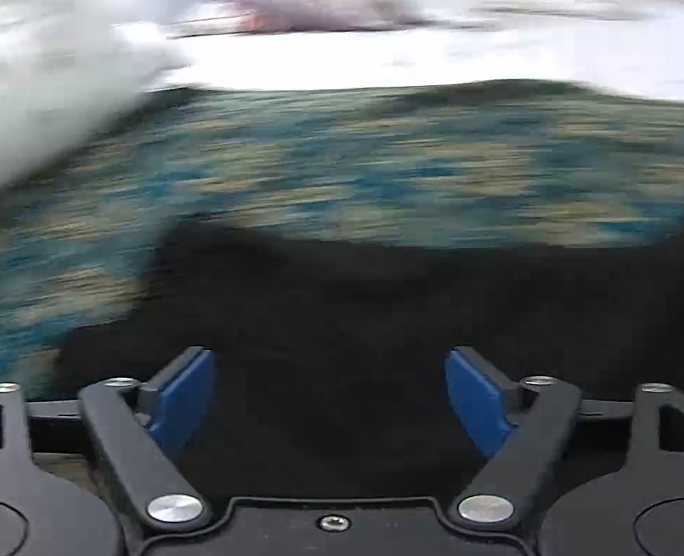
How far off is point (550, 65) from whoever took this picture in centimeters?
69.2 cm
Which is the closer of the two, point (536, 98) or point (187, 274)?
point (187, 274)
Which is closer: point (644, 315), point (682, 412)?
point (682, 412)
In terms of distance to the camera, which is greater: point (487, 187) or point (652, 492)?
point (487, 187)
